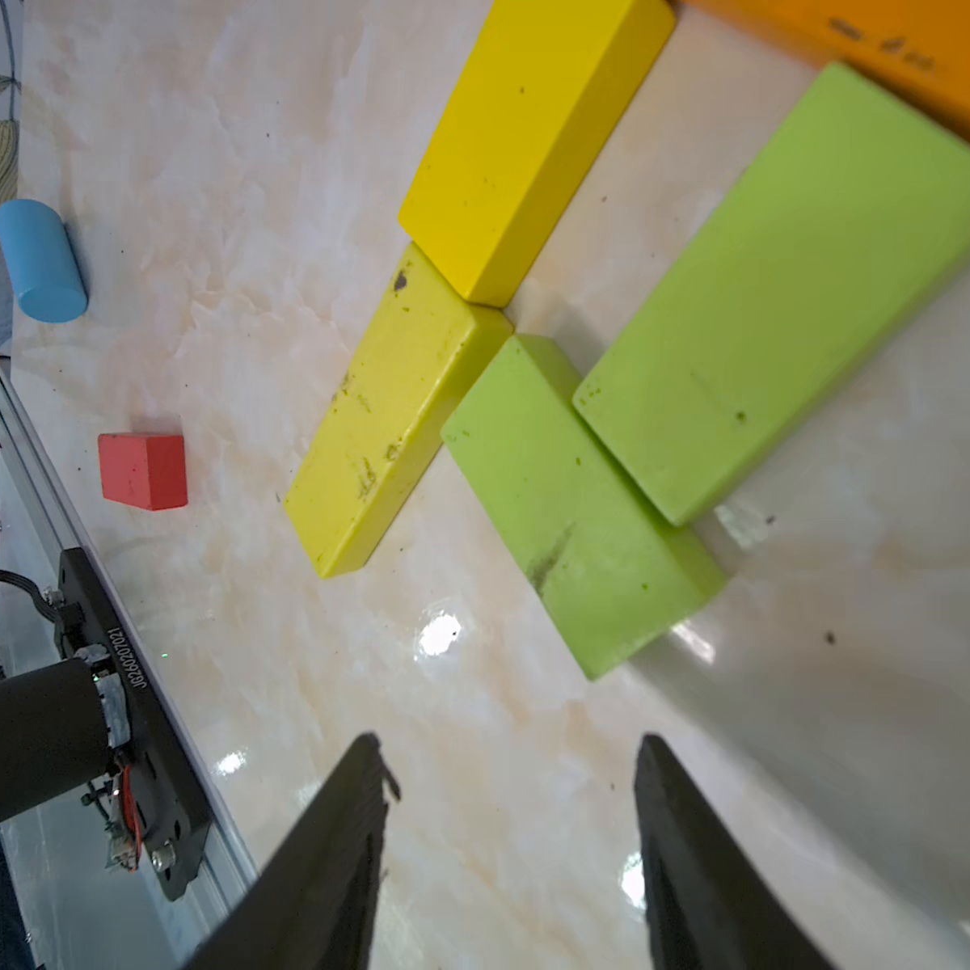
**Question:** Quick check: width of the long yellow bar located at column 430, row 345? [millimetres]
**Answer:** approx. 31 mm

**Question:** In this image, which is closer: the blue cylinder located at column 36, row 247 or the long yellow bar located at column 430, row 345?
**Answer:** the long yellow bar

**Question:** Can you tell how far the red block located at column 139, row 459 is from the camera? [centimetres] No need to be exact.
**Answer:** approx. 24 cm

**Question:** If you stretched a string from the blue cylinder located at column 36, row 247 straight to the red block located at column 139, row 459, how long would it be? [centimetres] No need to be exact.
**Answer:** approx. 15 cm

